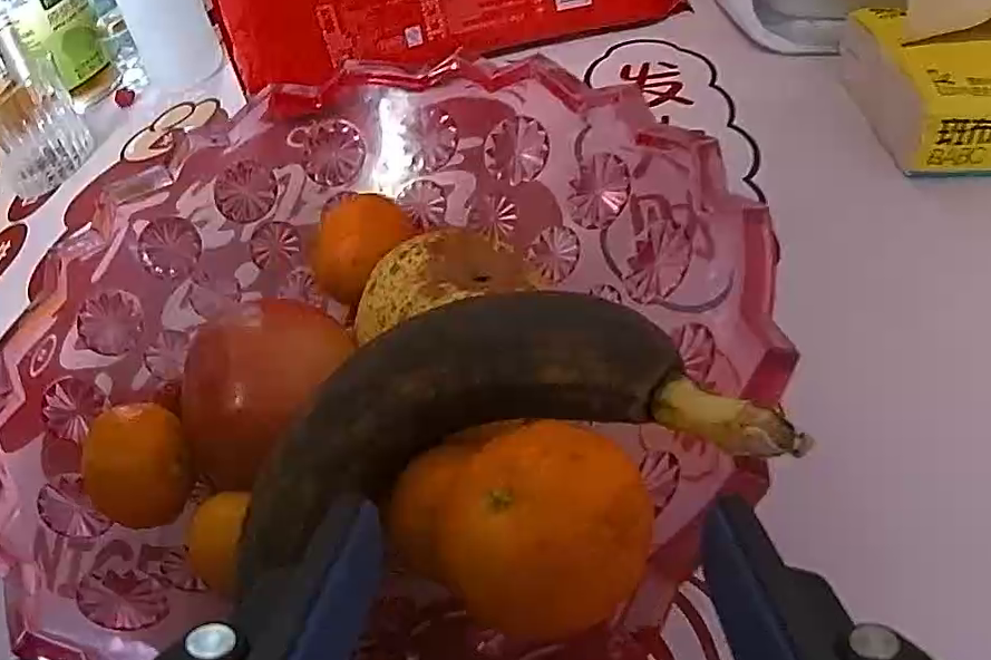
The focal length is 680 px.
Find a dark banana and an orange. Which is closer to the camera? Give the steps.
Dark banana: at (472, 382), depth ≈ 16.2 cm
Orange: at (544, 527), depth ≈ 12.4 cm
Depths: 12.4 < 16.2
Closer: orange
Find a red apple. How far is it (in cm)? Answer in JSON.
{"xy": [265, 382], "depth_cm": 18.8}
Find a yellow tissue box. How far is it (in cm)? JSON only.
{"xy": [979, 98], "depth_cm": 26.1}
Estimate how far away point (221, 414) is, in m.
0.187
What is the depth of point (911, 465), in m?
0.212
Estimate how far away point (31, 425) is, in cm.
19.3
